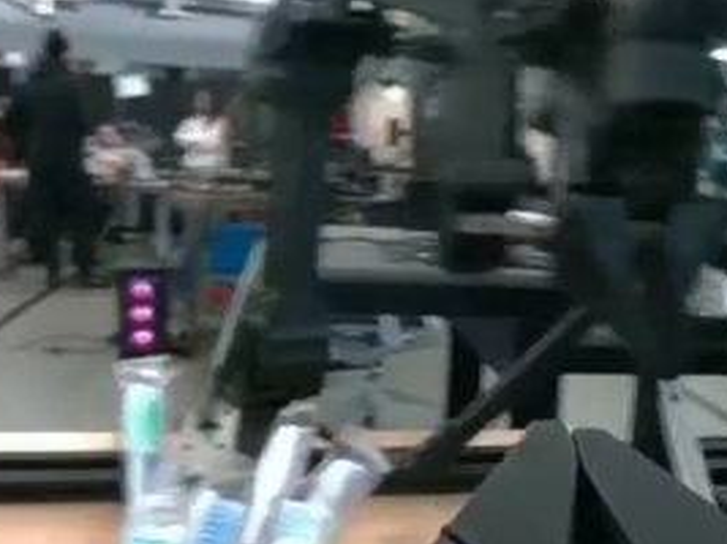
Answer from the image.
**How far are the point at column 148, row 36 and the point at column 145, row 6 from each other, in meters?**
Close to 0.168 meters.

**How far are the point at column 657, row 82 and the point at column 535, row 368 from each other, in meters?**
Close to 0.511 meters.

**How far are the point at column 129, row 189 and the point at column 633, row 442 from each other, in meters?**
Close to 4.629 meters.

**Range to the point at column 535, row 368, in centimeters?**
Depth: 88.1 centimeters.

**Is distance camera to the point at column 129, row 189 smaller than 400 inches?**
Yes

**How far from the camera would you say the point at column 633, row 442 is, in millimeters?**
About 896 millimeters from the camera.

